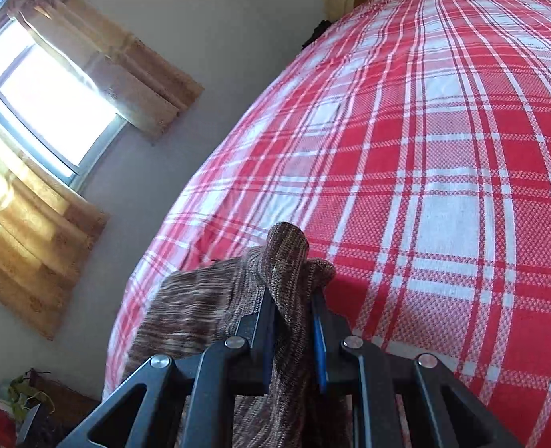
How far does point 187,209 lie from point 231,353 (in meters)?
0.388

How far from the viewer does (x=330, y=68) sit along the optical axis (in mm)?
419

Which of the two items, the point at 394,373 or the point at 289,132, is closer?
the point at 394,373

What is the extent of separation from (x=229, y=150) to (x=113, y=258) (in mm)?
956

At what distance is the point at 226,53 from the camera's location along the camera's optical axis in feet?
4.157

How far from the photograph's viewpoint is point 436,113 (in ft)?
0.544

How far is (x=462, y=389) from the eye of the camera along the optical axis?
0.136 ft

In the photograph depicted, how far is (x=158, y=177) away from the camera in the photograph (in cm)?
114.7

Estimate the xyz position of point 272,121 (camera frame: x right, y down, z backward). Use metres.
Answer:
(-0.007, -0.180, -0.403)

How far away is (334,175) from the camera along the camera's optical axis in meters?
0.218

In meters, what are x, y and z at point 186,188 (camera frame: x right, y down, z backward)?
(-0.202, -0.081, -0.528)

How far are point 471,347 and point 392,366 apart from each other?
0.056 m

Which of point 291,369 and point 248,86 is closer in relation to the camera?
point 291,369

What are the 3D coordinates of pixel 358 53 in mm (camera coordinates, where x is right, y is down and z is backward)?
(160, -347, -385)

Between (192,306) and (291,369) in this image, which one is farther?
(192,306)

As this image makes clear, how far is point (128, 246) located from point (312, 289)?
1.221 m

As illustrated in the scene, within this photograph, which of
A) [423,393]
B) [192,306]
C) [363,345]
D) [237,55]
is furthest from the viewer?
[237,55]

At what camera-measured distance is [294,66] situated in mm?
651

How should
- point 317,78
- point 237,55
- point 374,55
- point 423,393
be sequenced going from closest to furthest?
point 423,393 → point 374,55 → point 317,78 → point 237,55

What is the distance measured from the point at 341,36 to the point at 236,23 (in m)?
1.179

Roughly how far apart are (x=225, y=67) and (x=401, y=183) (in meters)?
1.516

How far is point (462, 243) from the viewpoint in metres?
0.106

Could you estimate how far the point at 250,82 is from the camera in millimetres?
1402
